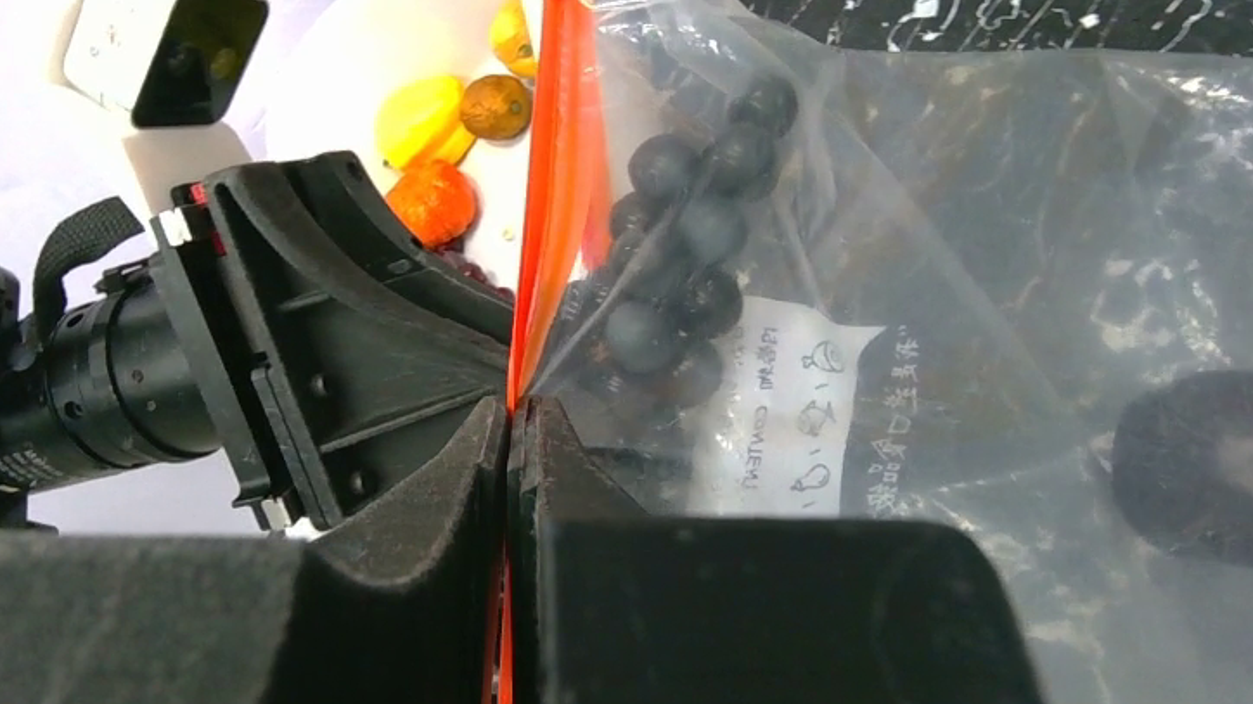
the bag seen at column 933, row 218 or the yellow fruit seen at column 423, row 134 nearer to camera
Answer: the bag
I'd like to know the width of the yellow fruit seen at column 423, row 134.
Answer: 76 millimeters
